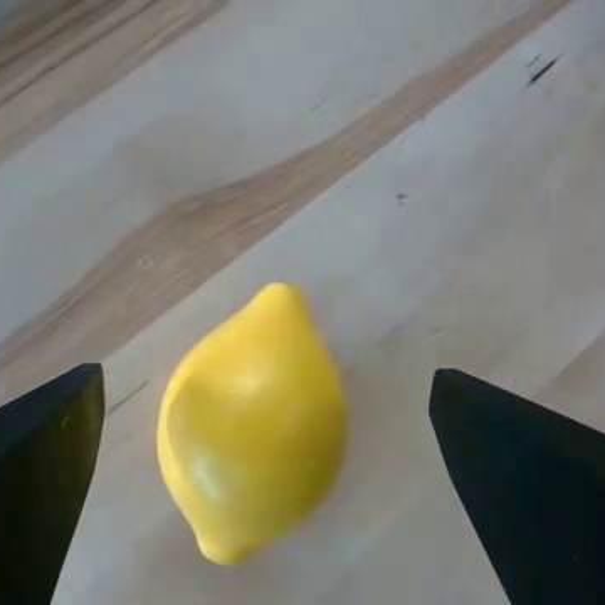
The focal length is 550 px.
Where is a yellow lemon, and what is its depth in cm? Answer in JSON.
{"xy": [251, 419], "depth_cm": 11.4}
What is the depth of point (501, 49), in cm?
17.0
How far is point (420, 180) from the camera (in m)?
0.163
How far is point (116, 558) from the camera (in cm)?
14.2
